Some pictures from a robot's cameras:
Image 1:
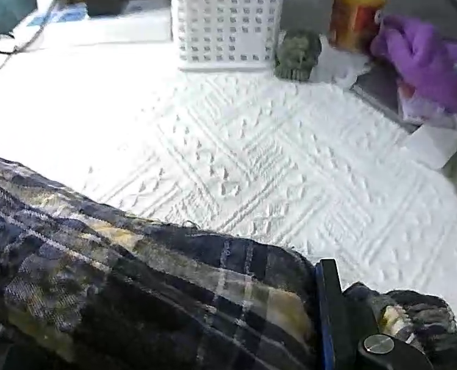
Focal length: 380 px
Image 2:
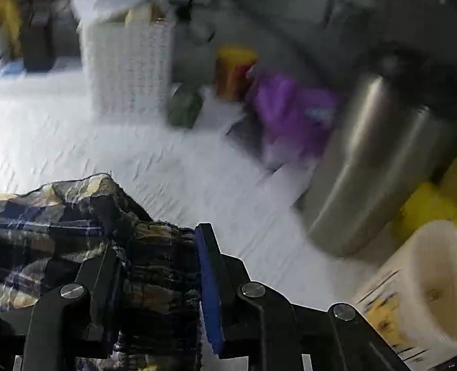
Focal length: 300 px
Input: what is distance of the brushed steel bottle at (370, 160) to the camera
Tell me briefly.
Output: Somewhere near 181 mm.
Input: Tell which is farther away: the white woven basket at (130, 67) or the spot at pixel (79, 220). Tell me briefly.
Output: The more distant is the white woven basket at (130, 67).
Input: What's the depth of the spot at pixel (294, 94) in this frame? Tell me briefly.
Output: Looks like 276 mm.
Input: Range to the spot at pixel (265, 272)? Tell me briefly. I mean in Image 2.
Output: The camera is 224 mm from the spot at pixel (265, 272).
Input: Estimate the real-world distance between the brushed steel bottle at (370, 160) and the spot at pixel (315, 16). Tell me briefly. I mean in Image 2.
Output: That's roughly 293 mm.
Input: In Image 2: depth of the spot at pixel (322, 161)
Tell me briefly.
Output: I'd estimate 224 mm.
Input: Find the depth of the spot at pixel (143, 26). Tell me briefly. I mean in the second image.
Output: The spot at pixel (143, 26) sits about 245 mm away.
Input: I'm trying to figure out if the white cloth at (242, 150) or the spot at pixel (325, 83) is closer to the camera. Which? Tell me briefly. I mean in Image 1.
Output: Going with the white cloth at (242, 150).
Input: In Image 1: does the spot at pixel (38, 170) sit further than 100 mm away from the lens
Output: Yes
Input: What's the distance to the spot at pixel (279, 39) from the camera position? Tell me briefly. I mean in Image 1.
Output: Around 309 mm.
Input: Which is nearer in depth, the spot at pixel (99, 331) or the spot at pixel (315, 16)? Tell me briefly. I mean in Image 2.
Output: The spot at pixel (99, 331) is the nearer one.
